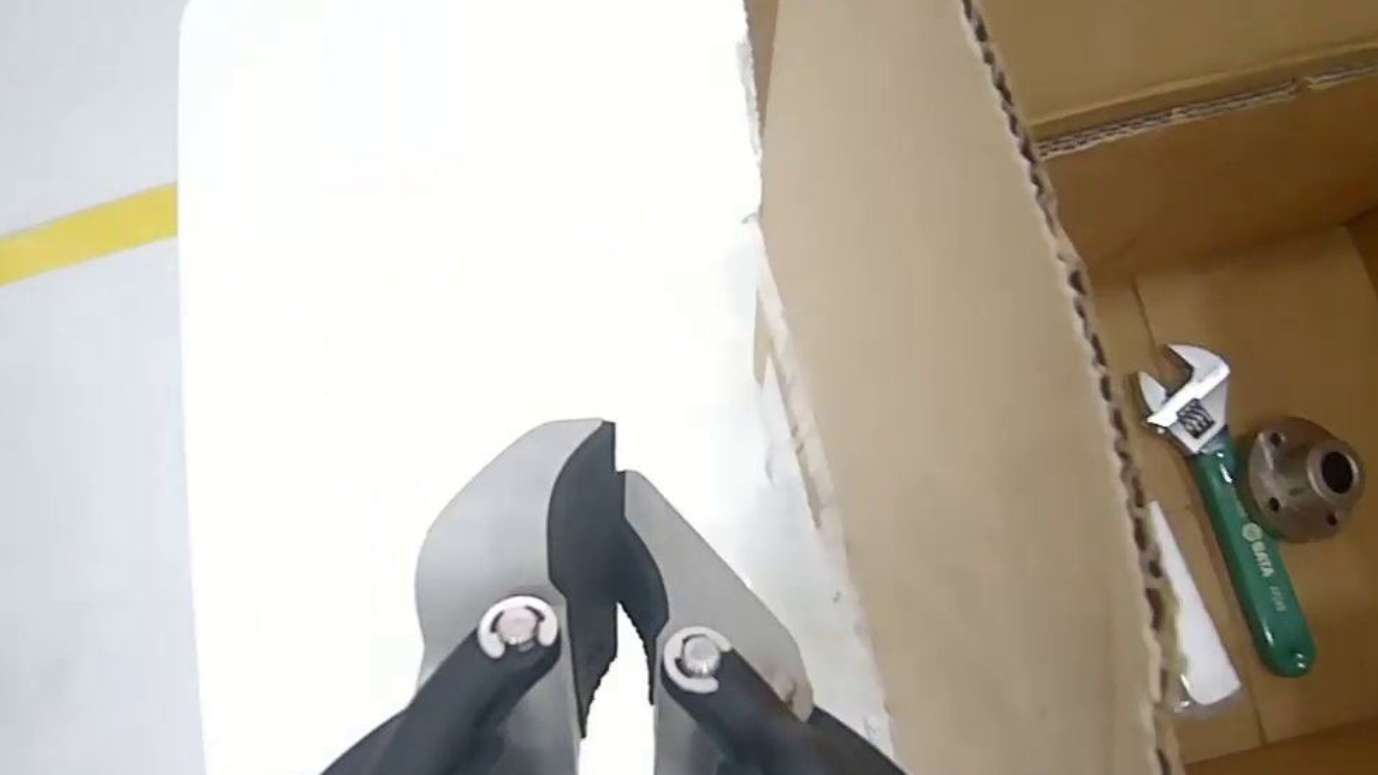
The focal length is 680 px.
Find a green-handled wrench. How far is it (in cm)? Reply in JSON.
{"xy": [1191, 414], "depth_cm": 29.6}
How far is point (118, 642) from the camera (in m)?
1.090
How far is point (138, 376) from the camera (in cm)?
114.8
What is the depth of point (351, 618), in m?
0.360
